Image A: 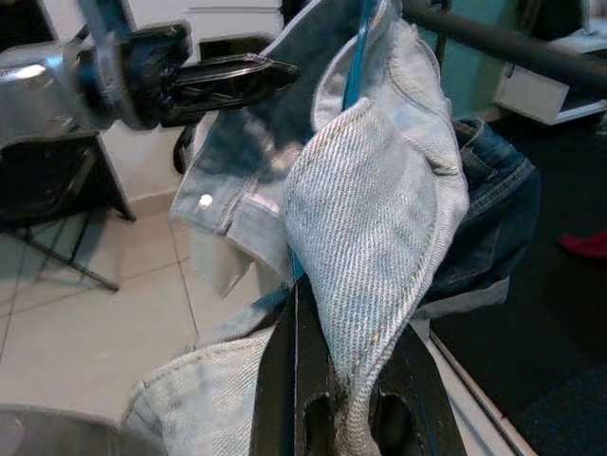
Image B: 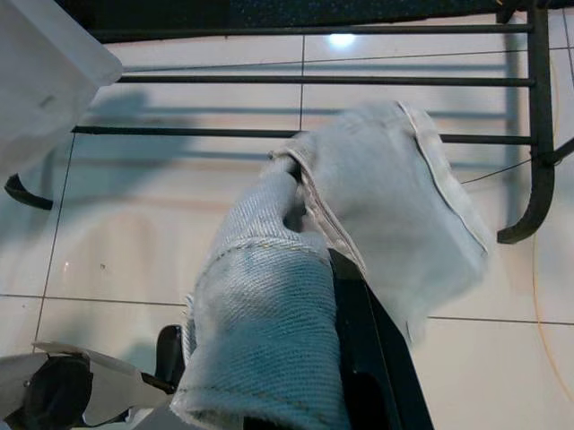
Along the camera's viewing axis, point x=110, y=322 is 75 centimeters out.
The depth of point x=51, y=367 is 40 centimeters.
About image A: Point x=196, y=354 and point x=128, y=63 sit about 20 centimeters from each other.
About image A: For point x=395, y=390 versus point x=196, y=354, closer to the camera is point x=395, y=390.
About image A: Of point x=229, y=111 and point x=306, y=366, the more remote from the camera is point x=229, y=111.
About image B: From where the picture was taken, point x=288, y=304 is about 7 centimeters away.
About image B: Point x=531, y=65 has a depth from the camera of 61 centimeters.
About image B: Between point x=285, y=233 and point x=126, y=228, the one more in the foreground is point x=285, y=233.
